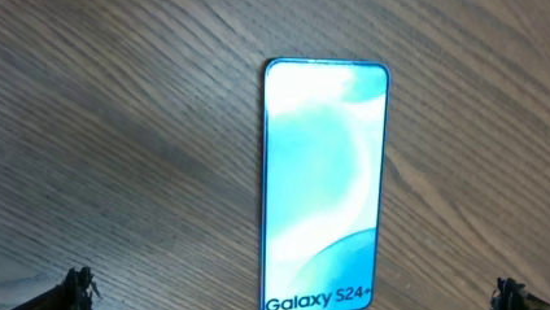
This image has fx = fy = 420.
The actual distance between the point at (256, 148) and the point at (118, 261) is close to 9.5 cm.
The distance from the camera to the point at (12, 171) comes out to 20.7 cm.
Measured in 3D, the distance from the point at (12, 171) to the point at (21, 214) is 2.2 cm.
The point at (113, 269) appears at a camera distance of 22.9 cm.
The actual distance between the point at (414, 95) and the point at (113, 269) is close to 20.3 cm.
